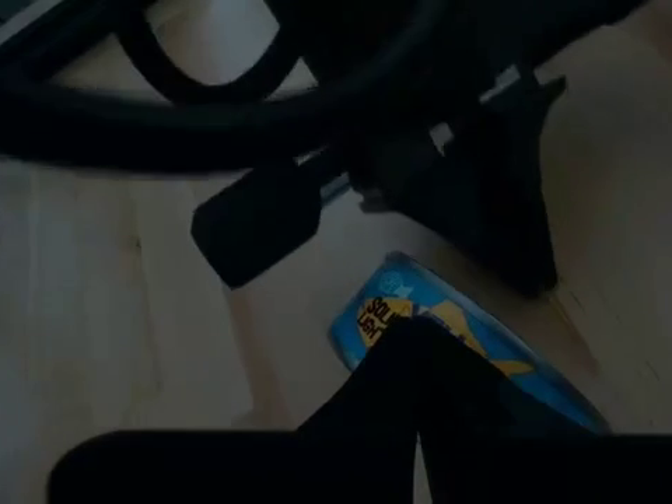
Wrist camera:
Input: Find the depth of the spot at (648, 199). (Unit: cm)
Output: 18.3 centimetres
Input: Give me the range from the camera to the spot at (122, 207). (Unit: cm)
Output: 32.7 centimetres
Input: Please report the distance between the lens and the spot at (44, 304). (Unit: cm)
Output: 31.6 centimetres
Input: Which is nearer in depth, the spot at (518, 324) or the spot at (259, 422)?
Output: the spot at (518, 324)
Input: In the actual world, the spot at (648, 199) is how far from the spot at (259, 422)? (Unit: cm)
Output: 19.9 centimetres
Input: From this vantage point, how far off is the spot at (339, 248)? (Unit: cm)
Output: 23.8 centimetres
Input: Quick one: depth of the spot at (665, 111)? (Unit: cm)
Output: 19.6 centimetres
